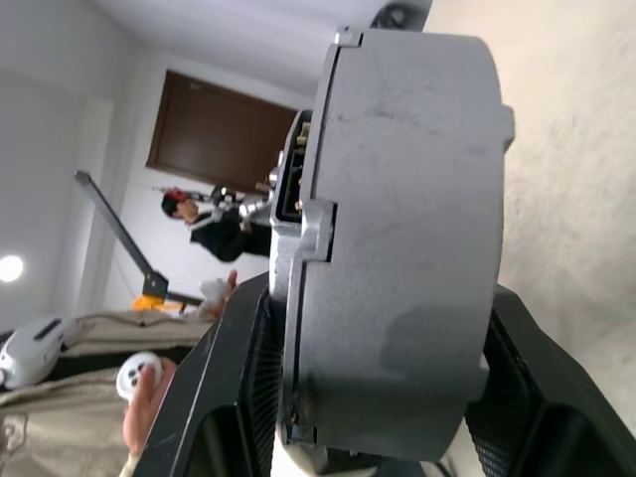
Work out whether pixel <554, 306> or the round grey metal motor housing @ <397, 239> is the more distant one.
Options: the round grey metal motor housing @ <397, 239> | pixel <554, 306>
pixel <554, 306>
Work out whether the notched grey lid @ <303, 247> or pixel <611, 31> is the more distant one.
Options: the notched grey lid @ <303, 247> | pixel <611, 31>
pixel <611, 31>
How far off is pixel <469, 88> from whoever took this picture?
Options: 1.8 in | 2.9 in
2.9 in
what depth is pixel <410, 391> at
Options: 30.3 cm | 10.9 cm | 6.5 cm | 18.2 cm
6.5 cm
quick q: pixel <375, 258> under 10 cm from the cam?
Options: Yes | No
Yes
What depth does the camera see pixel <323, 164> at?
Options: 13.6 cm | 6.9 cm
6.9 cm
